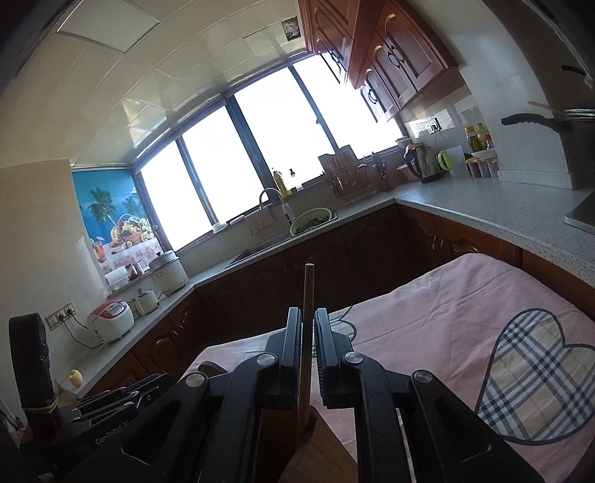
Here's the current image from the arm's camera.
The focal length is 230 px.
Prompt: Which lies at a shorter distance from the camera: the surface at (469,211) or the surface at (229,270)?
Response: surface at (469,211)

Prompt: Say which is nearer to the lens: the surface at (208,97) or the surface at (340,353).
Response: surface at (340,353)

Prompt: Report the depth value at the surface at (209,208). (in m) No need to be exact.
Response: 2.1

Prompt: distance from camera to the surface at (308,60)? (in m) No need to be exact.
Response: 1.6

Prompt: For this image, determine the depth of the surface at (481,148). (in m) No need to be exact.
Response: 0.8

